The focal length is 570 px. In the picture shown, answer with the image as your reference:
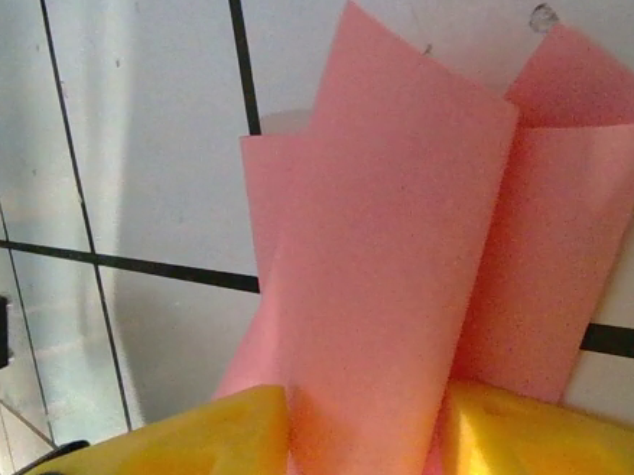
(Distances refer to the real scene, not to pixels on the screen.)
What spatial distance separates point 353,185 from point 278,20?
0.133ft

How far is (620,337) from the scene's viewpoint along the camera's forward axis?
0.07 meters

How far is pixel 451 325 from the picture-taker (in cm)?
7.8

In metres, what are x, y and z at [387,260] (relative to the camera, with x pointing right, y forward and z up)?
(0.010, 0.080, -0.003)

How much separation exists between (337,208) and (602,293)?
38mm

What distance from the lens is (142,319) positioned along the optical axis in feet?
0.58

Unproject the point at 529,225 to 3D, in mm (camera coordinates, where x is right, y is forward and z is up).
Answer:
(28, 73, 2)

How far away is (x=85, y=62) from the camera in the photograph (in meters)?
0.17

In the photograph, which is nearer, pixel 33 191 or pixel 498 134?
pixel 498 134

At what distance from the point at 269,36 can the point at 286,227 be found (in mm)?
37

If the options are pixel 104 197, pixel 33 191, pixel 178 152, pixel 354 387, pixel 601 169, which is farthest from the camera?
pixel 33 191

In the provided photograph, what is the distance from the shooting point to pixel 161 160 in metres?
0.15

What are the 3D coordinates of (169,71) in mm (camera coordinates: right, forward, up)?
(-35, 134, 39)

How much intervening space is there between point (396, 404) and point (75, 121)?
0.14m

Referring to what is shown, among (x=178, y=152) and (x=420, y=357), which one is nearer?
(x=420, y=357)

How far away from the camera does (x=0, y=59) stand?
0.723 ft

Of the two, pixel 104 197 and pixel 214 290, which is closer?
pixel 214 290

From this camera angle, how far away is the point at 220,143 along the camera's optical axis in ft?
0.41

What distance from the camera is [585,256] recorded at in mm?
70

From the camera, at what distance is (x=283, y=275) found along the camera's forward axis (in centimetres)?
9.8

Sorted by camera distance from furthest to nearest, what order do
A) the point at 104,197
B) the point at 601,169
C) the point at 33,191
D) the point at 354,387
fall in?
the point at 33,191
the point at 104,197
the point at 354,387
the point at 601,169

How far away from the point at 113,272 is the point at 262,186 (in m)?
0.09

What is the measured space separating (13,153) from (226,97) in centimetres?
15.4
